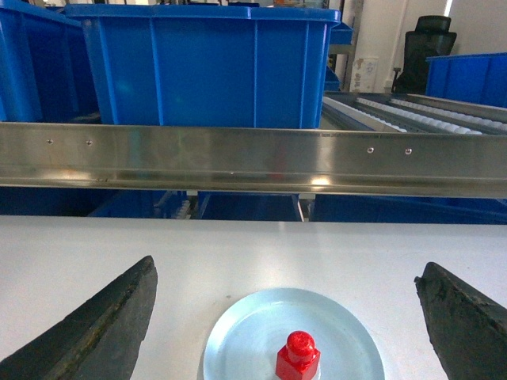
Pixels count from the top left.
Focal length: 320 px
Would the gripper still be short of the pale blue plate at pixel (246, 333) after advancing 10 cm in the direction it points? yes
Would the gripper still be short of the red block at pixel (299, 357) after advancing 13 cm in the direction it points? no
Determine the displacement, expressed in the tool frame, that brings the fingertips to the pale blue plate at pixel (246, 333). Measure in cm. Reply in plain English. In the gripper's own frame, the offset from the fingertips to the pale blue plate at pixel (246, 333) is 2.7 cm to the left, 25.1 cm down and 16.1 cm forward.
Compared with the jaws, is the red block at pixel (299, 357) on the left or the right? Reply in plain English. With the gripper as reference, the red block at pixel (299, 357) sits to the right.
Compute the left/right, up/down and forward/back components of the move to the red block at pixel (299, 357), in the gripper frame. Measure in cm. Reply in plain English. The TCP reaches the red block at pixel (299, 357) after a tool-frame translation of 2.6 cm to the right, 20.5 cm down and 10.2 cm forward.
